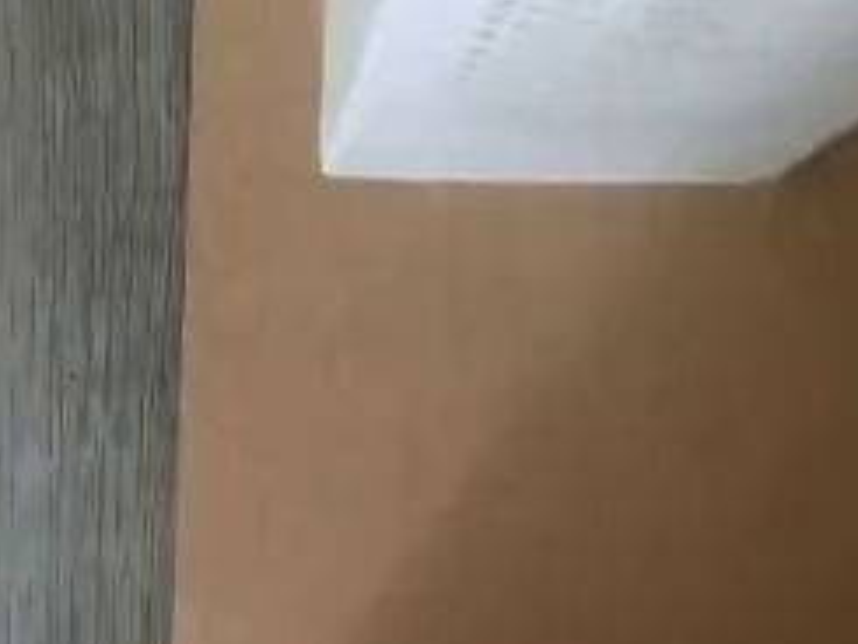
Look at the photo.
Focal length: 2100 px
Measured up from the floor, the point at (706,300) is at 8 centimetres.
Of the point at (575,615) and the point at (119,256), the point at (575,615) is higher.
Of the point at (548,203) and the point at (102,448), the point at (548,203) is higher.
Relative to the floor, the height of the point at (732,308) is 8 centimetres.
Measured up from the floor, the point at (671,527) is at 8 centimetres.
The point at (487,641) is 7 centimetres above the floor.
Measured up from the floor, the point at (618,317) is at 7 centimetres.
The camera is 37 centimetres above the floor.
